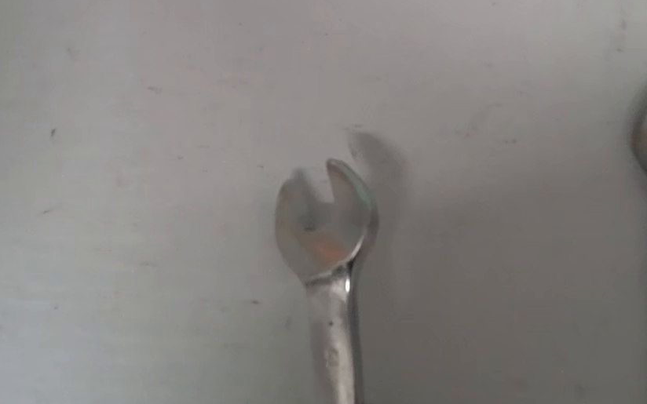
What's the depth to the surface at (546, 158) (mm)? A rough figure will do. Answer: 121 mm
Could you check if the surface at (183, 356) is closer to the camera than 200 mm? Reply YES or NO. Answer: YES
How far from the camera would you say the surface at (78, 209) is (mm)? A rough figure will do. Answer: 113 mm
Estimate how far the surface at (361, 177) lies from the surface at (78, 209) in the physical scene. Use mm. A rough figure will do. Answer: 60 mm
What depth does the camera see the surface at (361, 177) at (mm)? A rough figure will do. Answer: 118 mm
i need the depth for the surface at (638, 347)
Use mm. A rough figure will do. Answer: 120 mm
